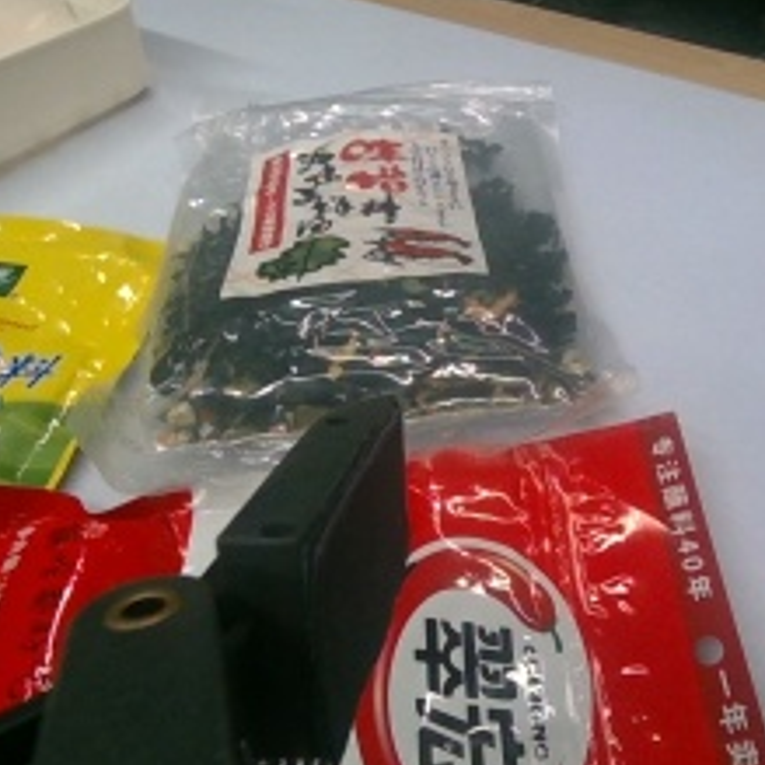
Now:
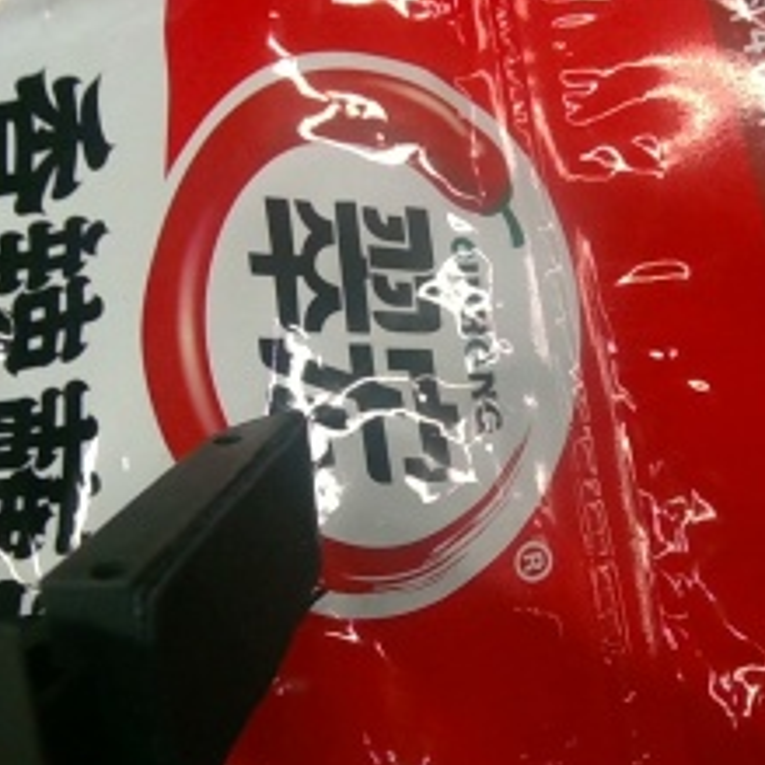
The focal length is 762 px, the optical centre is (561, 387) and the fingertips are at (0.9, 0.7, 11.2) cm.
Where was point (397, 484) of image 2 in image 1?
out of view
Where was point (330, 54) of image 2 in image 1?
[466, 538]
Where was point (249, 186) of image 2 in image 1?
[418, 610]
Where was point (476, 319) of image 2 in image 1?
[536, 693]
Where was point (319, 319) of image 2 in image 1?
[450, 689]
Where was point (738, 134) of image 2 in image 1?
[674, 595]
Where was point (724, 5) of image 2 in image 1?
[668, 526]
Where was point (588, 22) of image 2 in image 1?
[597, 530]
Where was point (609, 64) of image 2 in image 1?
[603, 558]
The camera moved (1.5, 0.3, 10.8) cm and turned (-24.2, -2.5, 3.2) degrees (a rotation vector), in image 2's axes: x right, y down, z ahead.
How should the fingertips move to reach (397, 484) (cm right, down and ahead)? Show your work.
Match in image 1: out of view, so can't triangulate
Estimated depth ~ 11.0 cm
Right of the camera = (x - centre x) * depth / focal length = (397 - 561) * 11.0 / 762 = -2.4 cm
Down from the camera = (y - centre y) * depth / focal length = (484 - 387) * 11.0 / 762 = 1.4 cm
From the fingertips = (right, down, depth) - fingertips = (-2.4, 1.4, 11.0) - (0.9, 0.7, 11.2) = (-3.3, 0.7, -0.2) cm
Would the fingertips close on that exact spot? maybe
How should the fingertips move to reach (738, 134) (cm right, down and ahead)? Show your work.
Match in image 1: (674, 595)
Lens distortion: small
With the camera's turn undone = (674, 595) rotated by (24.2, 2.5, -3.2) degrees = (708, 260)
Shift in y = 260 - 134 = 126 px
Pixels from centre = 260 - 387 = -127 px
Depth = (focal length * move down - pixels from centre * move ahead) / shift = (762 * 0.3 - (-127) * 10.8) / 126 = (228.6 - (-1371.6)) / 126 = 1600.2 / 126 = 12.7 cm
Right of the camera = (x - centre x) * depth / focal length = (738 - 561) * 12.7 / 762 = 3.0 cm
Down from the camera = (y - centre y) * depth / focal length = (134 - 387) * 12.7 / 762 = -4.2 cm
From the fingertips = (right, down, depth) - fingertips = (3.0, -4.2, 12.7) - (0.9, 0.7, 11.2) = (2.1, -4.9, 1.5) cm
Would the fingertips close on that exact spot? no
